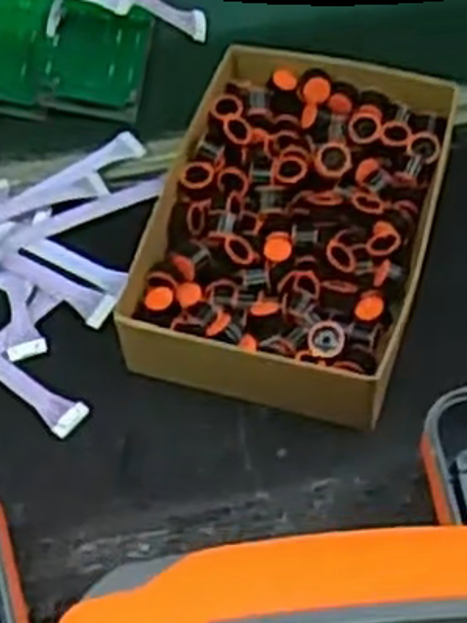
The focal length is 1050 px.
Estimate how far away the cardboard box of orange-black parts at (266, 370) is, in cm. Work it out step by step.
Edges: (328, 56), (239, 400)
Actual span ≈ 24.3 cm
Span in the image = √((328 − 239)² + (400 − 56)²) = 355 px
Depth = focal length × actual span / span in the image = 1050 × 24.3 / 355 = 71.9 cm
